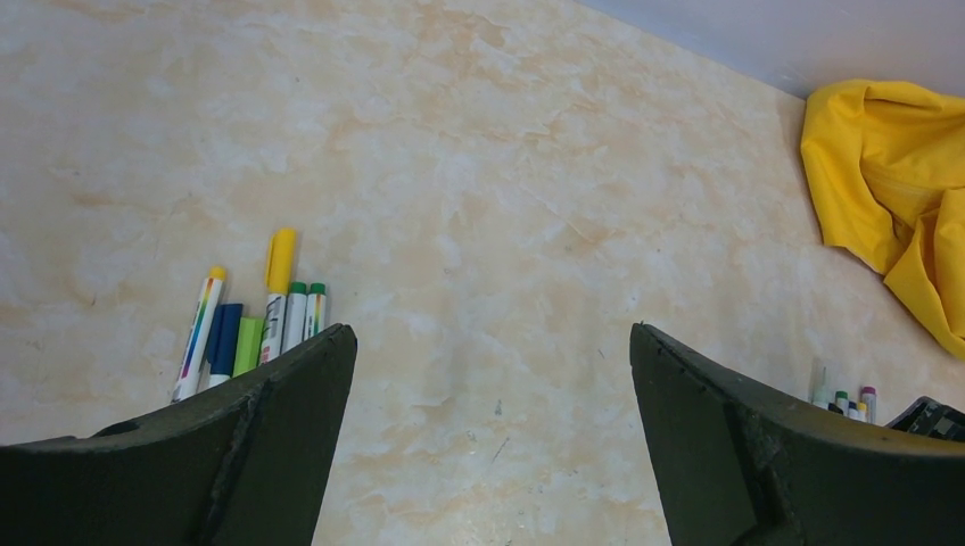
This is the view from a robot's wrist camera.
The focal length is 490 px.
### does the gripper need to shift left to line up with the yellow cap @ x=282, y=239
yes

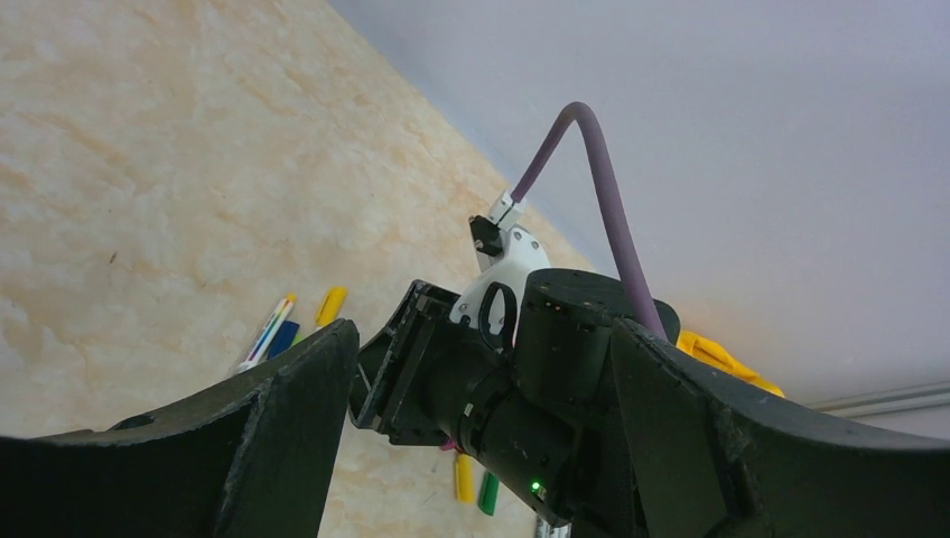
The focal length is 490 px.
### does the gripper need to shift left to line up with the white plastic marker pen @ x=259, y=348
yes

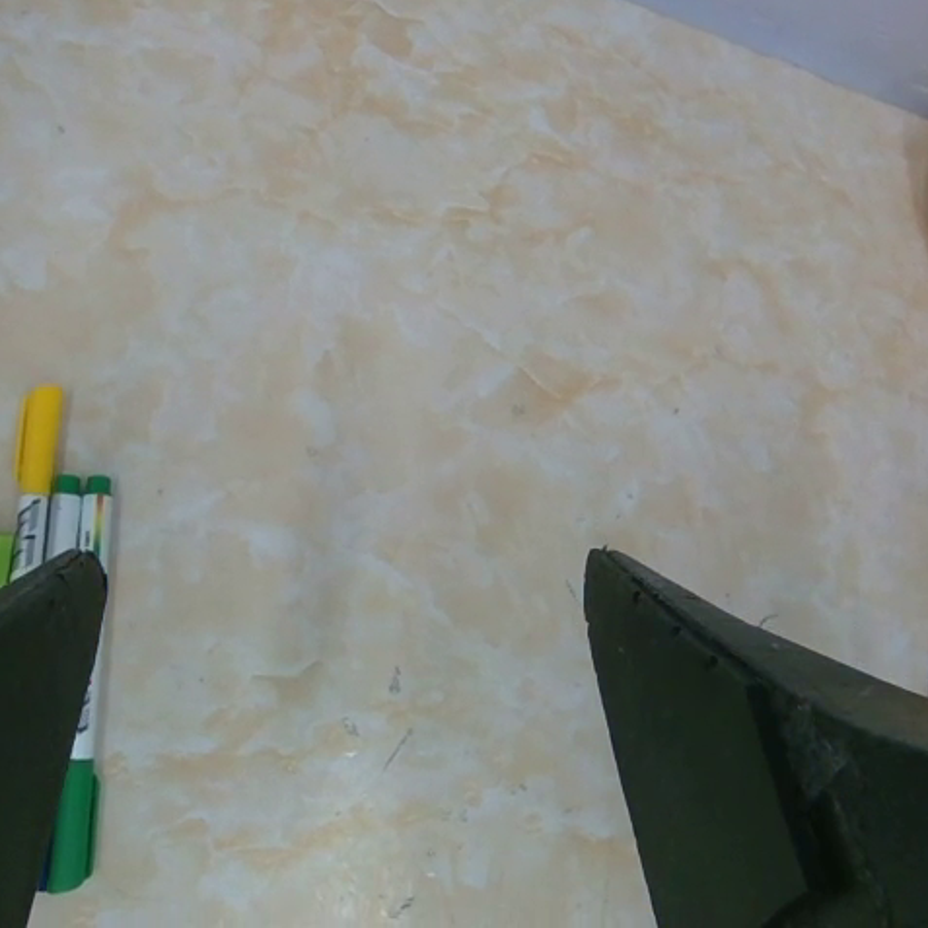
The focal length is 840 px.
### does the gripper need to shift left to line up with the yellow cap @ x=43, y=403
yes

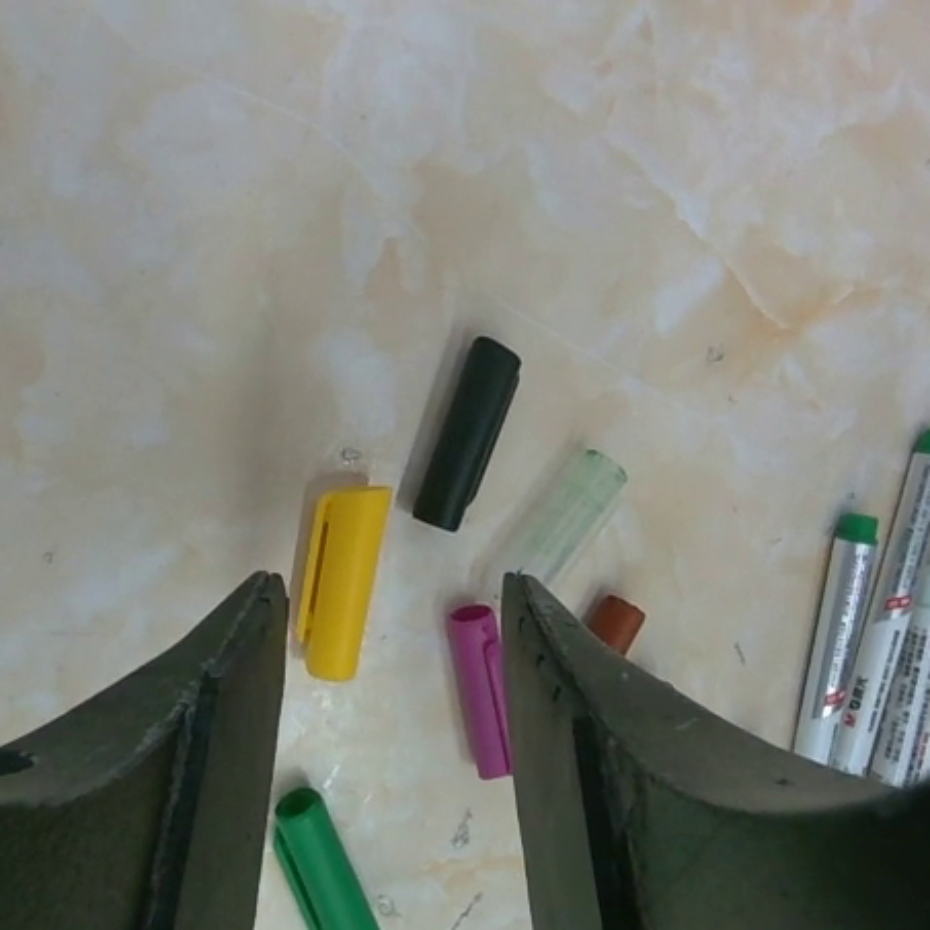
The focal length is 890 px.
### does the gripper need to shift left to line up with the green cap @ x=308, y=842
yes

